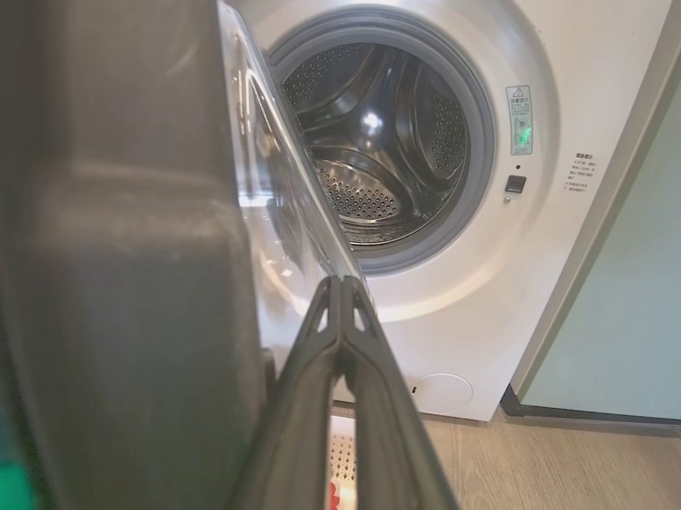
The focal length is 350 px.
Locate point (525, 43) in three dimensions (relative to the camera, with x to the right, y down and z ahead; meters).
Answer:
(0.195, -0.224, 0.351)

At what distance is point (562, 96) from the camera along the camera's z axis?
0.363 meters

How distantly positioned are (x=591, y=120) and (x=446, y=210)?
0.194m

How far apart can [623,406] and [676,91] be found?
543mm

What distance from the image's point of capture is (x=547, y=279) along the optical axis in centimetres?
48.2

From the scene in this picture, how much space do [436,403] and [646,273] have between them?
39.8 cm

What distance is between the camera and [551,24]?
1.089ft

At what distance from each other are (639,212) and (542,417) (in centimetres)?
48.4

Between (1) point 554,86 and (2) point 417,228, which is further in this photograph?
(2) point 417,228

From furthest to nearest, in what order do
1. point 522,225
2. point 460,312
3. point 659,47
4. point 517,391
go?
point 517,391
point 460,312
point 522,225
point 659,47

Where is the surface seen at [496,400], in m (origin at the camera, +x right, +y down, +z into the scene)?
(0.280, 0.263, 0.623)

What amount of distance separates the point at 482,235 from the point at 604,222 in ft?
0.502

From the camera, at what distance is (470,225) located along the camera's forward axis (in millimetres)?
476

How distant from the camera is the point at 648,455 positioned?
2.106 ft

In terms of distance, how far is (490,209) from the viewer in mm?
458

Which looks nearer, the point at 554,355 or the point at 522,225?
the point at 522,225

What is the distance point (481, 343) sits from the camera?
1.825ft

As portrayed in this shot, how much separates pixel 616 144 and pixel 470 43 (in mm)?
204

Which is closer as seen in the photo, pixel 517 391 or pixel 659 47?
pixel 659 47

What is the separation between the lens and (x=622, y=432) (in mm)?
687

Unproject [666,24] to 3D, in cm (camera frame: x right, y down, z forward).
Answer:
(33.7, -23.9, 32.5)

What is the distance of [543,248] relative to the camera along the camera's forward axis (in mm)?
458

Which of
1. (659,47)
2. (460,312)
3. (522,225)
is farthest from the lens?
(460,312)
